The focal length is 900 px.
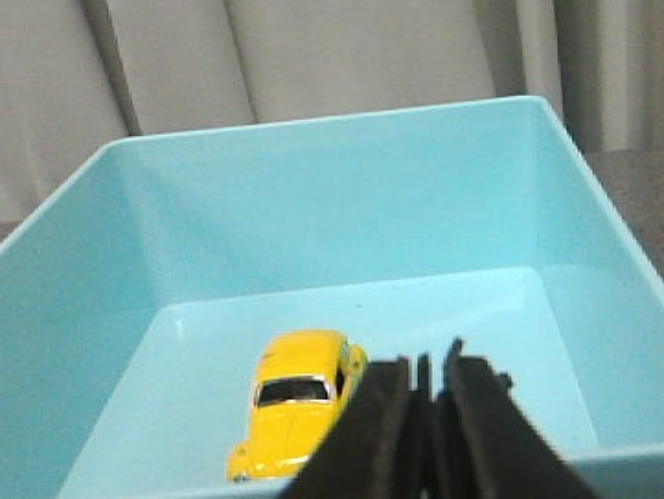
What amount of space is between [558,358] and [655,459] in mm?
231

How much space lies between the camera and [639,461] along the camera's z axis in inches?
7.70

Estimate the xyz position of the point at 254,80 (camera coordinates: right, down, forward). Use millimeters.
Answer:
(-57, -125, 672)

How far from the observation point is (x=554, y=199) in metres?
0.44

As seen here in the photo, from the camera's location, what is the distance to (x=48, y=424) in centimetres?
39.1

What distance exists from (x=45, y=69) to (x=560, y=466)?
25.45 inches

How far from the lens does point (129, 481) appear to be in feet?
1.28

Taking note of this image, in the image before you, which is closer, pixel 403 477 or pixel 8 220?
pixel 403 477

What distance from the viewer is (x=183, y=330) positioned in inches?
20.12

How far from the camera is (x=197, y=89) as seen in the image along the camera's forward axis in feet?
2.19

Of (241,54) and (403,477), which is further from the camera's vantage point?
(241,54)

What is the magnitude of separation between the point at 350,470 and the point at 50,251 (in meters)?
0.35

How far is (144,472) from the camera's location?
39.5 cm

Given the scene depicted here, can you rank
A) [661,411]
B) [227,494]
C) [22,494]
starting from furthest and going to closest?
[22,494] → [661,411] → [227,494]

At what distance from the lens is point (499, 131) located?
486 mm

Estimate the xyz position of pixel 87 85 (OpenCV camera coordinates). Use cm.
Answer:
(-17.8, -12.1, 68.2)

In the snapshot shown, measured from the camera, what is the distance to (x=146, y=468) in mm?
396

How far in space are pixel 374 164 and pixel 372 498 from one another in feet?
1.39

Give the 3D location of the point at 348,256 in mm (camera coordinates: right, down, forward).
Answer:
(10, 4, 522)

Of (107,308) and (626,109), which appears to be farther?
(626,109)

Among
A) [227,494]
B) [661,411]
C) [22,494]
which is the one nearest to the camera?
[227,494]

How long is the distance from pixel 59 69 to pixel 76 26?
33mm

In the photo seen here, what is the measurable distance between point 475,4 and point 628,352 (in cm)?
40.8
